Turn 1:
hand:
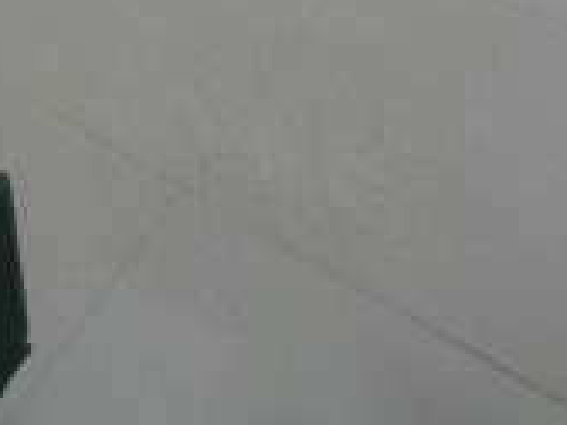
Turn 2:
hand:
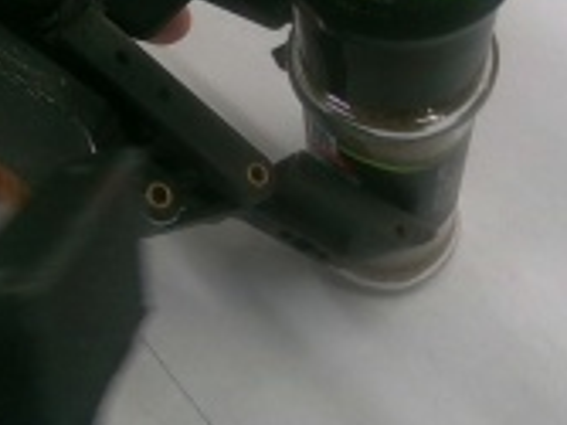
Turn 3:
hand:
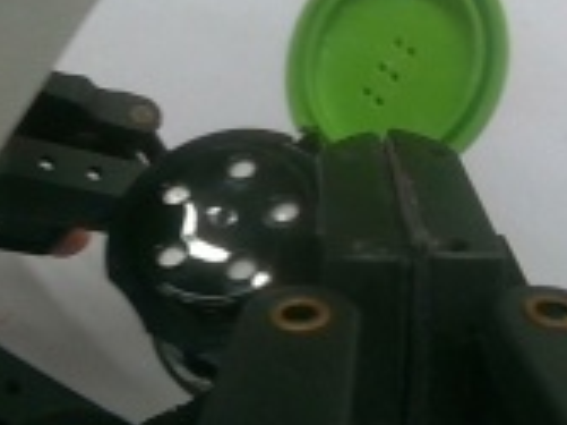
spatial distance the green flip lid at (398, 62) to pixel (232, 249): 42 mm
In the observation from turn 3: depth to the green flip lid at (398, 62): 122 mm
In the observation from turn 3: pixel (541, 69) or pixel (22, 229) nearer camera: Pixel (22, 229)
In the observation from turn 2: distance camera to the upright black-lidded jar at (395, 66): 121 mm
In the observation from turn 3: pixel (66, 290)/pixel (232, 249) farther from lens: Pixel (66, 290)
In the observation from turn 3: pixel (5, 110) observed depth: 76 mm
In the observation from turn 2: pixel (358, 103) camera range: 135 mm
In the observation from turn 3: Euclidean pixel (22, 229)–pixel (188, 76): 126 mm
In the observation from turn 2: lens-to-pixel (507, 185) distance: 215 mm
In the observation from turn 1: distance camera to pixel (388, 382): 168 mm
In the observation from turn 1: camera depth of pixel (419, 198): 184 mm
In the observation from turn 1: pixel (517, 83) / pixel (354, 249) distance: 63 mm
